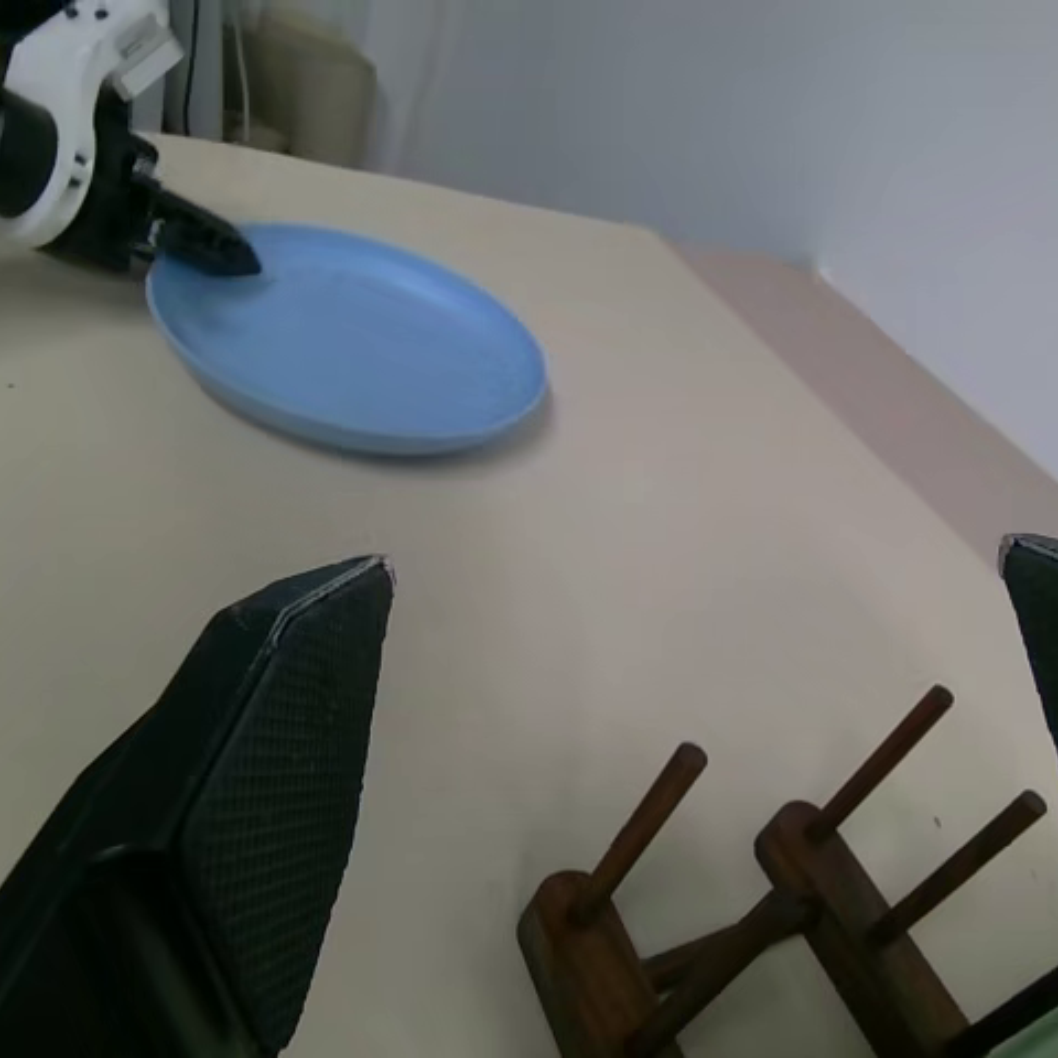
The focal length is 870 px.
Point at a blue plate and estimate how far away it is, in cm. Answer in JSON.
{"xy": [355, 347], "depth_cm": 45.4}
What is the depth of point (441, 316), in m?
0.51
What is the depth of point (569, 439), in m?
0.47
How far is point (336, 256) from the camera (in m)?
0.50
